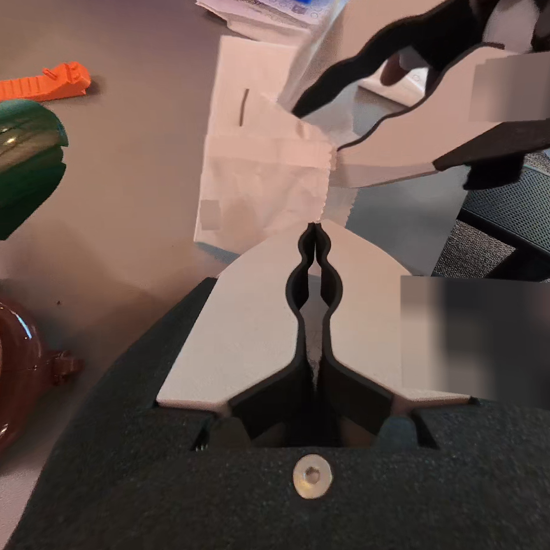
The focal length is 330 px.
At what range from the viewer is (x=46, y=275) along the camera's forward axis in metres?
0.189

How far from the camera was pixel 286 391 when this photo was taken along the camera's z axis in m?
0.073

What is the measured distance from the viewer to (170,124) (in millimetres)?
219

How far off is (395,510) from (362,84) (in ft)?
0.856

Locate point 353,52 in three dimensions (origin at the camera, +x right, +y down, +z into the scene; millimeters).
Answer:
(31, -87, 119)

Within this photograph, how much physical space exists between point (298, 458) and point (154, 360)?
3.9 centimetres

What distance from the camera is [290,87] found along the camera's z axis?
13.8 centimetres

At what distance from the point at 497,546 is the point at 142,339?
0.074 m

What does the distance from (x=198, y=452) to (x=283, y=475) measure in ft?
0.058

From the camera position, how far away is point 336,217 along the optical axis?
0.162 meters

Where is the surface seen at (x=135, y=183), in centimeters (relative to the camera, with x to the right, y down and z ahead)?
(-8.1, -5.6, 20.6)

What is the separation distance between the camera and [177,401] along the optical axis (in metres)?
0.070

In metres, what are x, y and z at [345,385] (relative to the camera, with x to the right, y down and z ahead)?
(0.015, 0.023, 0.070)

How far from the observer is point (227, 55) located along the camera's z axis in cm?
16.3

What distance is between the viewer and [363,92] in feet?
0.774

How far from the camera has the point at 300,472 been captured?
5.4cm
